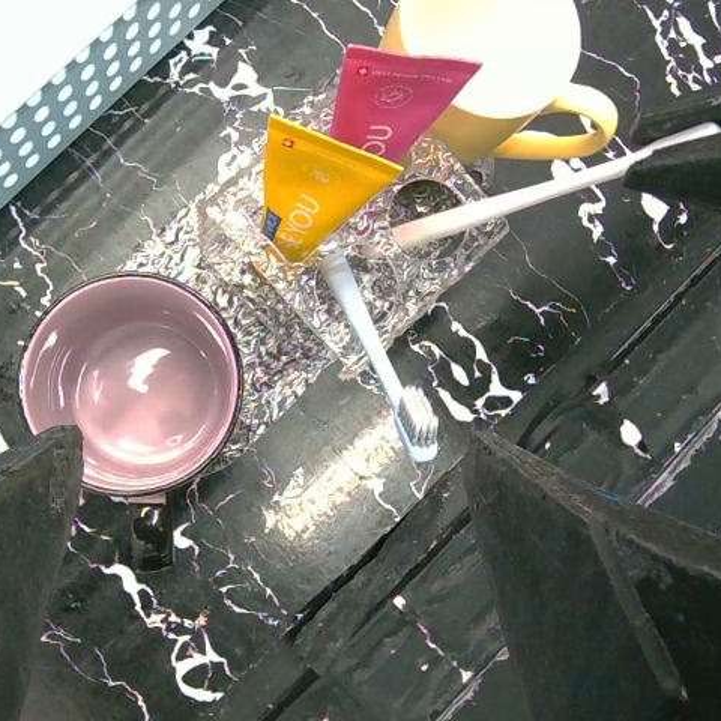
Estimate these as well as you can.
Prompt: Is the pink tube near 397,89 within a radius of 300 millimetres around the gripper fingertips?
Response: yes

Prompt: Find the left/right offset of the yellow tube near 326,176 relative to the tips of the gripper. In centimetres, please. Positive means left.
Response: -1.8

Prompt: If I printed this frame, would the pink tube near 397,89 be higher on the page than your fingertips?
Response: yes

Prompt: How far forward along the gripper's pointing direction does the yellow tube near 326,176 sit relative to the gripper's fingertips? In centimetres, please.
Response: 11.4

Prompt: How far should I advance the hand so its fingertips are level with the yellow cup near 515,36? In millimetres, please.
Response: 203

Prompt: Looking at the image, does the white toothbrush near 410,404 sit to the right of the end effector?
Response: yes

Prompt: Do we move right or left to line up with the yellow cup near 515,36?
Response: right

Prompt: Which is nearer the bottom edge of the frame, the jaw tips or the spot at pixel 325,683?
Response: the spot at pixel 325,683

